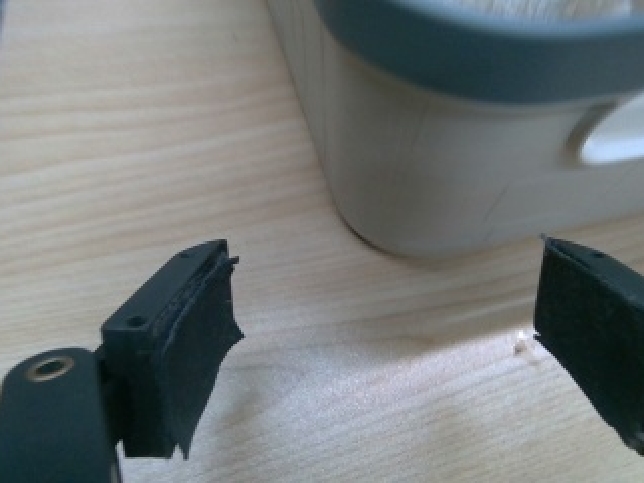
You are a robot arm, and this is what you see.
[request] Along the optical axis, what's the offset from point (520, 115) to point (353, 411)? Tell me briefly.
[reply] 3.5cm.
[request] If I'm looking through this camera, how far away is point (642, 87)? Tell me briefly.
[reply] Looks like 8.5cm.
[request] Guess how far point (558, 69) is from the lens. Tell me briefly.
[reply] Somewhere near 7.6cm.
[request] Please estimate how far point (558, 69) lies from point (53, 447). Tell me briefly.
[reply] That's roughly 9.4cm.
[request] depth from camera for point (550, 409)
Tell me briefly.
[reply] Roughly 12.6cm from the viewpoint.
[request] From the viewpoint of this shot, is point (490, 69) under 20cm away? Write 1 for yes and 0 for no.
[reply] 1
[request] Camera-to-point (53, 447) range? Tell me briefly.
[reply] Looks like 5.0cm.
